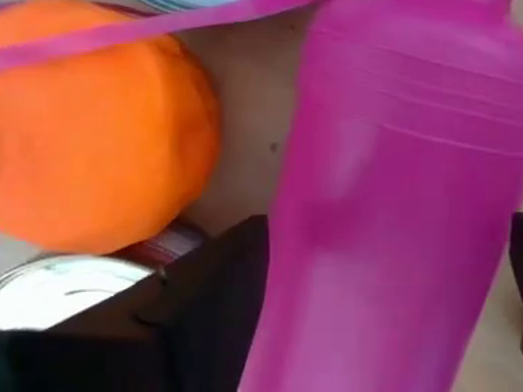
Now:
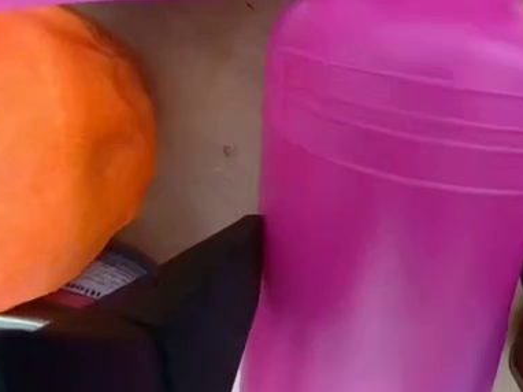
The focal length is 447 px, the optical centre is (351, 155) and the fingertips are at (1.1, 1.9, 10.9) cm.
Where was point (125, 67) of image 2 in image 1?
[201, 80]
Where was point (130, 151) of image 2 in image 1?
[203, 138]
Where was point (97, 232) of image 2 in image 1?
[174, 200]
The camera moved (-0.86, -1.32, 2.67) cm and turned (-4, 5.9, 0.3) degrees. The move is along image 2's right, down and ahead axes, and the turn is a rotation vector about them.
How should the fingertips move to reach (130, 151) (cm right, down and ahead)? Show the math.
In image 1: (203, 138)
Lens distortion: small
With the camera's turn undone = (203, 138) rotated by (4, -5.9, -0.3) degrees = (149, 106)
Shift in y = 106 - 151 = -45 px
Pixels from centre = 106 - 155 = -49 px
Depth = (focal length * move down - pixels from centre * move ahead) / shift = (447 * (-1.32) - (-49) * 2.67) / (-45) = (-590.04 - (-130.83)) / (-45) = -459.21 / (-45) = 10.2 cm
Right of the camera = (x - centre x) * depth / focal length = (130 - 351) * 10.2 / 447 = -5.0 cm
Down from the camera = (y - centre y) * depth / focal length = (151 - 155) * 10.2 / 447 = -0.1 cm
Offset = (right, down, depth) - fingertips = (-5.0, -0.1, 10.2) - (1.1, 1.9, 10.9) = (-6.1, -2.0, -0.7) cm
Is that point where the fingertips would close? no
